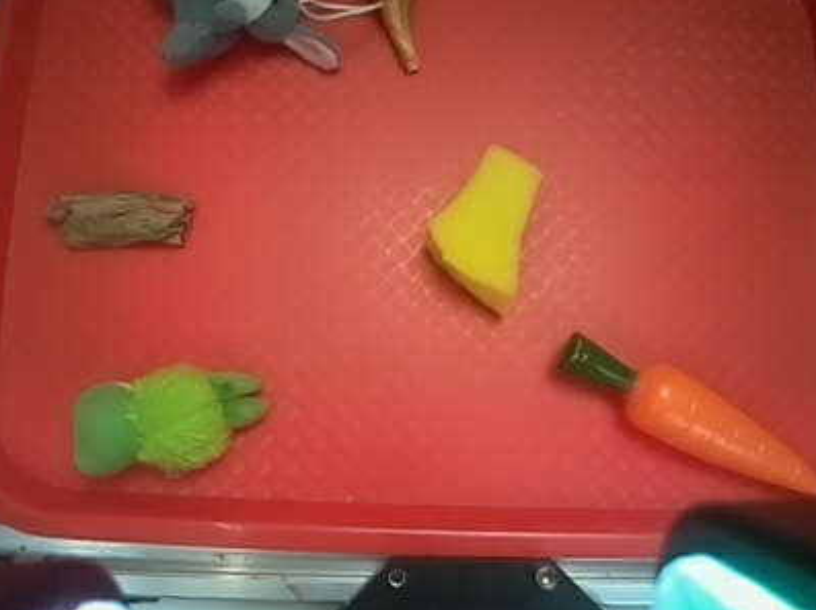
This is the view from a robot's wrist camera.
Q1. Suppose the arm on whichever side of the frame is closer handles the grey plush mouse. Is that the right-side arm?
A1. no

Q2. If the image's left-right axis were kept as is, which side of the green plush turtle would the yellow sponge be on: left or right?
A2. right

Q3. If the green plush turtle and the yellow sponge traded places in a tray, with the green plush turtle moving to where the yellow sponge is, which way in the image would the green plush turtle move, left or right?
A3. right

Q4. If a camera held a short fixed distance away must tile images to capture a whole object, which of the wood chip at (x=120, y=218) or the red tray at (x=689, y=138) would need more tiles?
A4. the red tray

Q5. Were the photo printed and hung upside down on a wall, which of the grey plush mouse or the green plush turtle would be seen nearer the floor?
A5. the grey plush mouse

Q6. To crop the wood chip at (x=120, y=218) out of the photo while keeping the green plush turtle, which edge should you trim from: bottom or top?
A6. top

